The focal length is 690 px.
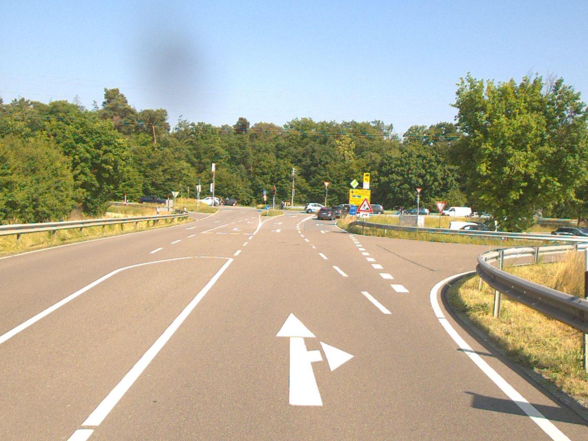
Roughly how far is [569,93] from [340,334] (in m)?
37.1

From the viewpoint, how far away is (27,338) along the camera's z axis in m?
8.09

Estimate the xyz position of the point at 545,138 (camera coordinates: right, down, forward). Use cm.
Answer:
(1540, -476, 4212)

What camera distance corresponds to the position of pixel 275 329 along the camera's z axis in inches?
355

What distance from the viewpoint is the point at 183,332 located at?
8.67m

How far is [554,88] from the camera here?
4223 cm

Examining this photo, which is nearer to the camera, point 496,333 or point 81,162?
point 496,333

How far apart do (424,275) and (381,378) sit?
11.6m

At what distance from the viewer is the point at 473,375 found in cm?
672

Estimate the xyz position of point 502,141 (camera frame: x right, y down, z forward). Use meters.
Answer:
(11.99, -4.35, 39.58)

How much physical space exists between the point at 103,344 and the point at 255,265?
37.8ft

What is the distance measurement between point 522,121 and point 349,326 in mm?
34033

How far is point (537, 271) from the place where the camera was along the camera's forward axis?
20.5 m

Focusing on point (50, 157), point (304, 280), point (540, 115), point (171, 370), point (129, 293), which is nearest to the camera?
point (171, 370)

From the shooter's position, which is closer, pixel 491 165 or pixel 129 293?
pixel 129 293

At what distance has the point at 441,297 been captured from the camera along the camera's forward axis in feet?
42.8

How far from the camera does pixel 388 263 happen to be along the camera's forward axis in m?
21.8

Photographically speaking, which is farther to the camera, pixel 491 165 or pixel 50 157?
pixel 50 157

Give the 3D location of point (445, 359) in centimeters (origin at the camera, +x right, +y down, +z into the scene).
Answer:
(161, 141, 737)

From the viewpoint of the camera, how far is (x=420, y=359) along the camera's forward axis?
7.30 metres

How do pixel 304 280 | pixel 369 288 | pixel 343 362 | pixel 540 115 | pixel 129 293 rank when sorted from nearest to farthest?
pixel 343 362
pixel 129 293
pixel 369 288
pixel 304 280
pixel 540 115

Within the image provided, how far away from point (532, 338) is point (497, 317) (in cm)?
161

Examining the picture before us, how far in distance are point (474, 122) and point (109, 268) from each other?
93.7ft
